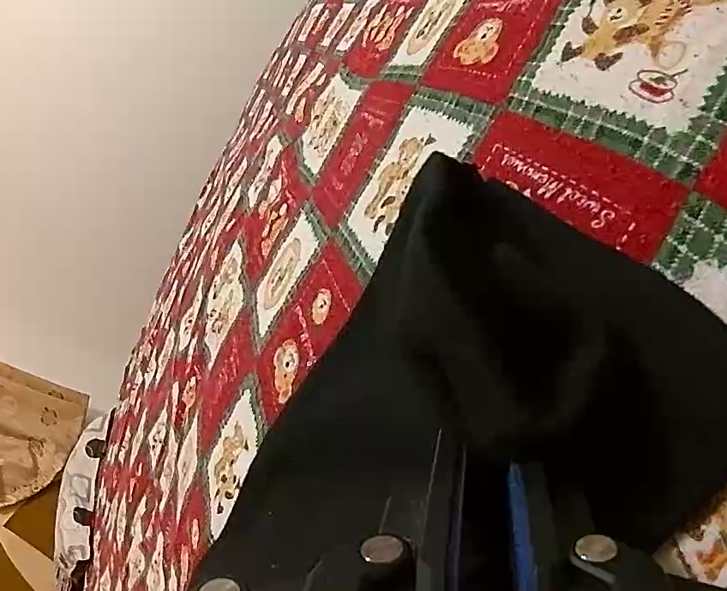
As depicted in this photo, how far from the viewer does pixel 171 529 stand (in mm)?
466

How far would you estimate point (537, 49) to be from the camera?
201mm

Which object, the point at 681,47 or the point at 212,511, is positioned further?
the point at 212,511

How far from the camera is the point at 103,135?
2091 millimetres

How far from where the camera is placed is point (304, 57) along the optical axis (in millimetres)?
787

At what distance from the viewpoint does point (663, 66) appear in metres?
0.137

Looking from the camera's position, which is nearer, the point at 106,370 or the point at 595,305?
the point at 595,305

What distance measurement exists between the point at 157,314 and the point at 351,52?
0.929m

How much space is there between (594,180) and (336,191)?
222mm

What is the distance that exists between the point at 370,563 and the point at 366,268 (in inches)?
7.42

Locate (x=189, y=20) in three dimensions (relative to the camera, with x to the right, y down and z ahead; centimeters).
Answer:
(-81.8, -118.0, 200.5)

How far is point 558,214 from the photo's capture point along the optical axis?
158 millimetres

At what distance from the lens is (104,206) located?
220.0 cm

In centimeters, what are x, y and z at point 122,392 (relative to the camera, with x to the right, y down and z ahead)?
(-77.6, 29.1, 152.6)

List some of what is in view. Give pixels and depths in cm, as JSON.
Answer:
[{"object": "pants", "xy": [517, 337], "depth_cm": 13.2}]

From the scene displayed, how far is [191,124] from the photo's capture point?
2.186 m

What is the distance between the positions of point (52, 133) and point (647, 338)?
8.312 ft

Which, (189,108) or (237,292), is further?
(189,108)
